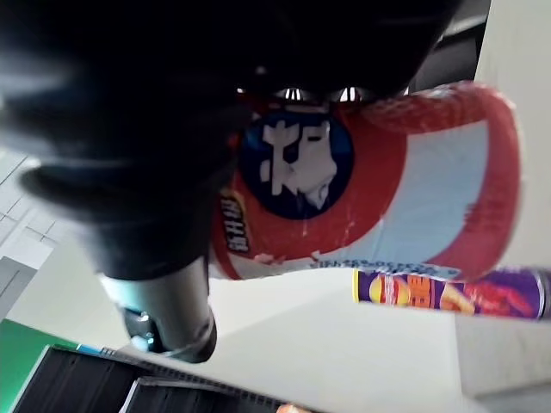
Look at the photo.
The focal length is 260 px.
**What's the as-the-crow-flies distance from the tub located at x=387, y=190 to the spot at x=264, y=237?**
They're about 3.7 centimeters apart.

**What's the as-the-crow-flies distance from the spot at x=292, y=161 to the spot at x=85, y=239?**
They're about 5.6 centimeters apart.

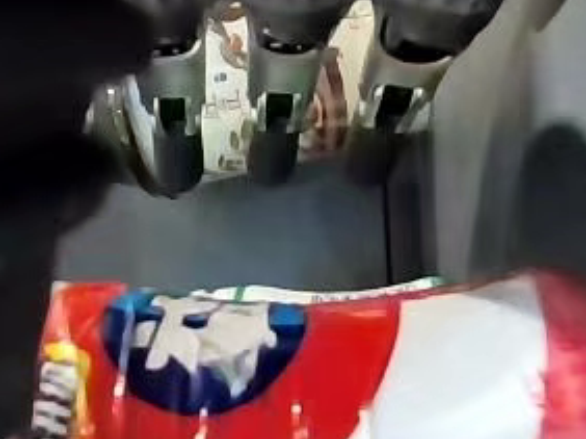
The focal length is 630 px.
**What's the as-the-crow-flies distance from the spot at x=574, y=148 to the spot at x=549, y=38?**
They're about 2.5 centimeters apart.

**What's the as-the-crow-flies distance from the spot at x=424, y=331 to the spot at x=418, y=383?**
They're about 0.8 centimeters apart.

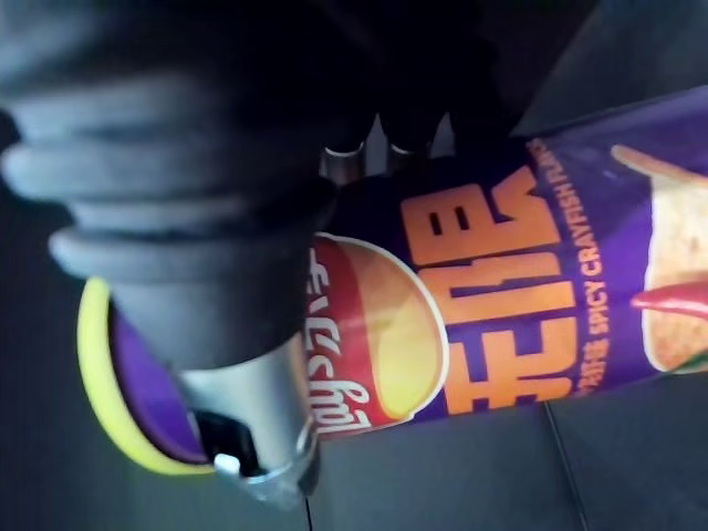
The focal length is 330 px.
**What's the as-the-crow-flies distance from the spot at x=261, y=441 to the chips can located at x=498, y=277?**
They're about 6.4 centimeters apart.

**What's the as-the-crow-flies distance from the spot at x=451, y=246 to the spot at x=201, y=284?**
They're about 5.5 centimeters apart.

